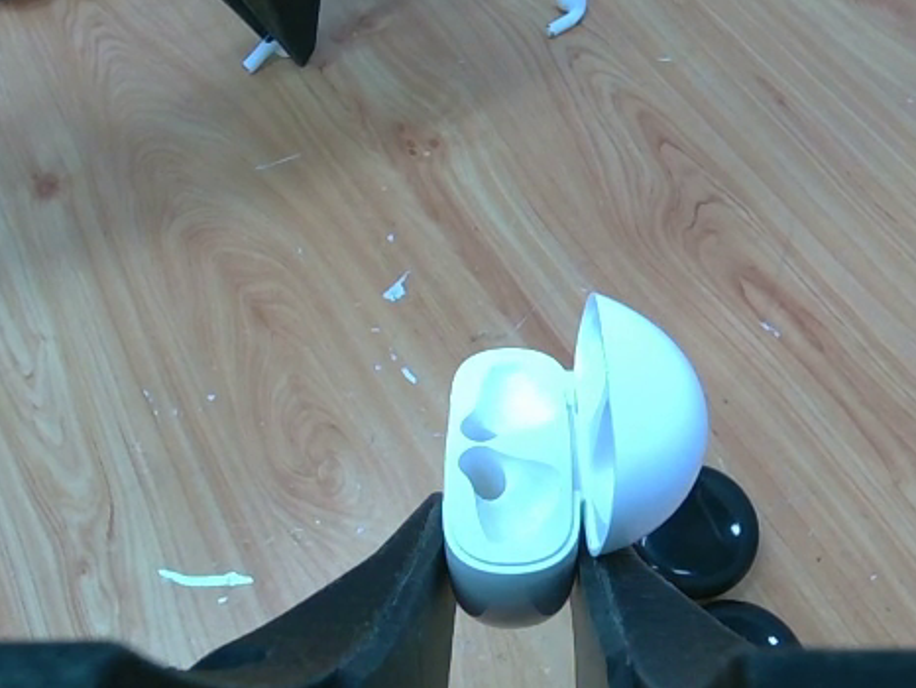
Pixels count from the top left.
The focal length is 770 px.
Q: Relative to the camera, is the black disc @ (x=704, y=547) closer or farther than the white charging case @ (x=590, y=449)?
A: farther
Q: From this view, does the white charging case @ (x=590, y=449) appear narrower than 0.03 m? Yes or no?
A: no
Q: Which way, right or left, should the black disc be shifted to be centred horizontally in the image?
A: left
